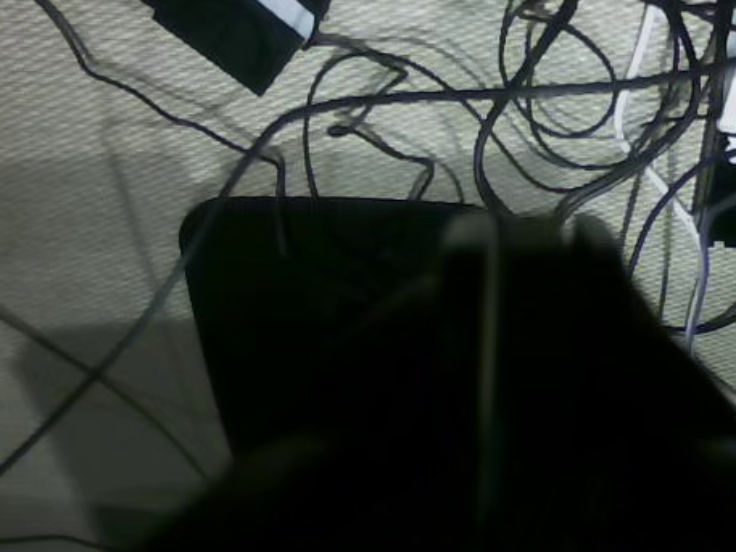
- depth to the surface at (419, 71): 756 mm
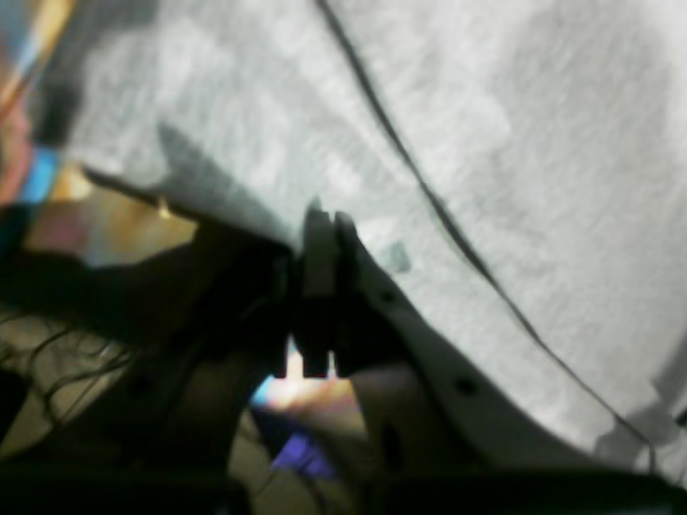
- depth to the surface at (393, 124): 123 mm
